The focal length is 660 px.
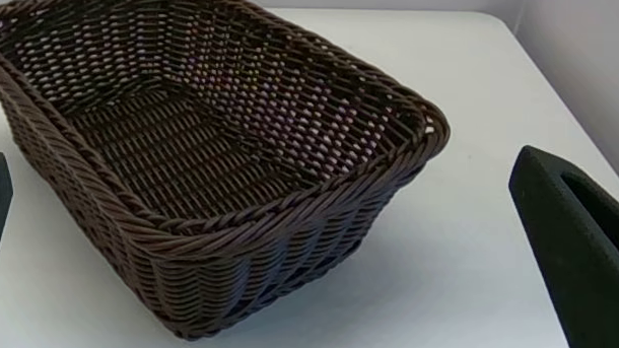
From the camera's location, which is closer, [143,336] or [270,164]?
[143,336]

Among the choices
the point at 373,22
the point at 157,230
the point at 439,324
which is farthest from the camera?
the point at 373,22

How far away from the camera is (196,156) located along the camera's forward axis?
45.3 centimetres

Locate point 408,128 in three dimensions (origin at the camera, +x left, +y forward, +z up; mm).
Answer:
(-53, 382, 25)

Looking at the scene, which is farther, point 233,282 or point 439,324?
point 439,324

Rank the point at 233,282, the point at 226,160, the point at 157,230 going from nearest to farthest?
1. the point at 157,230
2. the point at 233,282
3. the point at 226,160

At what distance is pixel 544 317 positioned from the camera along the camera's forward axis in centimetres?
37.4

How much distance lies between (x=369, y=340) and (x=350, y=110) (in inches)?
5.60

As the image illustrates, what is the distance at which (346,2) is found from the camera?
2.327 ft

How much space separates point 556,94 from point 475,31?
124 mm

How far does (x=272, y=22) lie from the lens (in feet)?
1.475

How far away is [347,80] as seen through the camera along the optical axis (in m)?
0.412

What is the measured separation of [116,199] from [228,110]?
9.09 inches

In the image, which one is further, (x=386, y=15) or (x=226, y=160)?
(x=386, y=15)

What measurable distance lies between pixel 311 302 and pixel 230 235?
10.7 cm

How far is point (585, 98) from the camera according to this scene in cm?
61.1

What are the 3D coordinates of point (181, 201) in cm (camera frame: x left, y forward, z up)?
(8.3, 41.4, -1.8)

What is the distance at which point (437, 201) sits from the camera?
45.1cm

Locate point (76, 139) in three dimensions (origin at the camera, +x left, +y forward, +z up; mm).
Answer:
(110, 297, 17)

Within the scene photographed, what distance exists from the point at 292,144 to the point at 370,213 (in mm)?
110

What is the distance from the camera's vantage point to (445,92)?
1.902 feet

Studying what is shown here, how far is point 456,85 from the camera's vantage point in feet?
1.940

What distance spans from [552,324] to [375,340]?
0.097 meters
